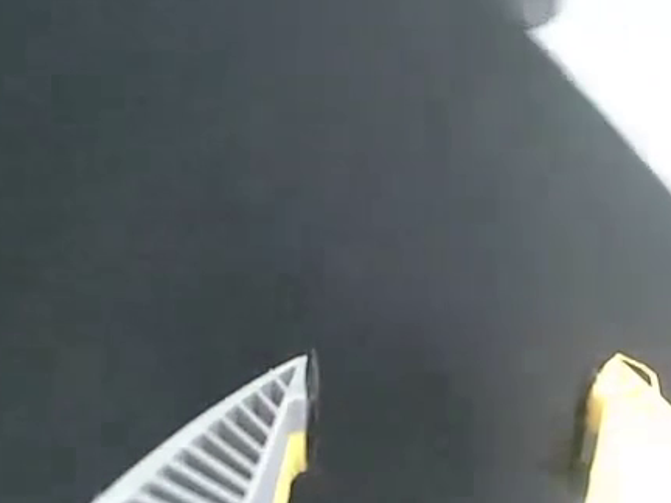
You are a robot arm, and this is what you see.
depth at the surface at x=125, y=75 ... 233 mm
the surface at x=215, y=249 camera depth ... 244 mm
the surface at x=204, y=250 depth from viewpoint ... 242 mm
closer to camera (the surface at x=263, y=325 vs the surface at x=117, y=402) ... the surface at x=117, y=402
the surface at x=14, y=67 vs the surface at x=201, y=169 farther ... the surface at x=201, y=169
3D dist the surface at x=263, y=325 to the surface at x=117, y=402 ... 58 mm
